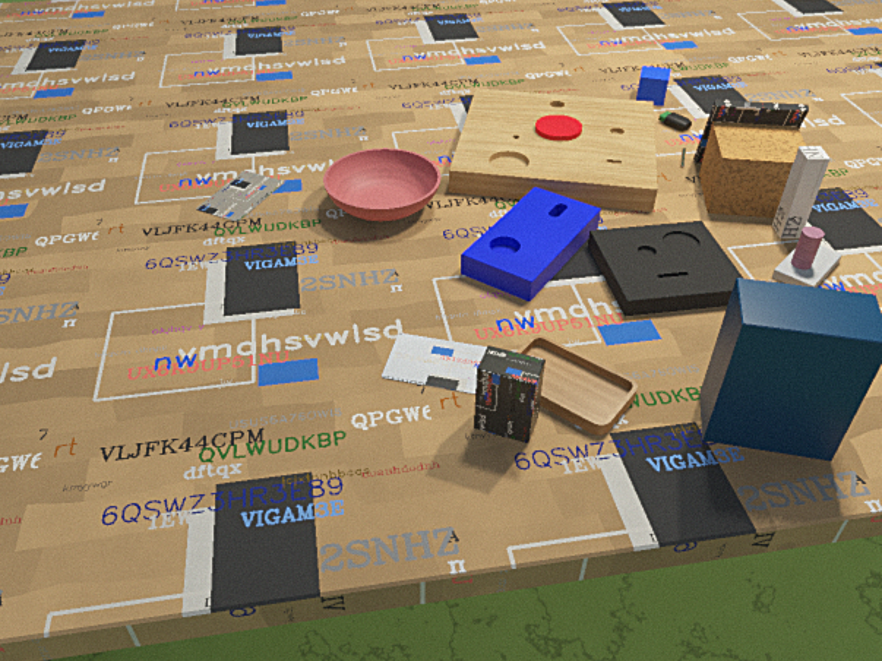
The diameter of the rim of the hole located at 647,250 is 17mm.
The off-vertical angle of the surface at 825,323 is 90°.
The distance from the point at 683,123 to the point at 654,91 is 74mm.
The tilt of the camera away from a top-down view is 48°.
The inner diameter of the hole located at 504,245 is 28mm.
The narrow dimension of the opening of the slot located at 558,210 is 12mm.
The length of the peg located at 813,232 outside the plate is 35mm.
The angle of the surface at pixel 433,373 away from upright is 90°.
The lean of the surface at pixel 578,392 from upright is 90°.
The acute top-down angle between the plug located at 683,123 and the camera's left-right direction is 50°.
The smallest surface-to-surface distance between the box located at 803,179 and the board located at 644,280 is 75mm.
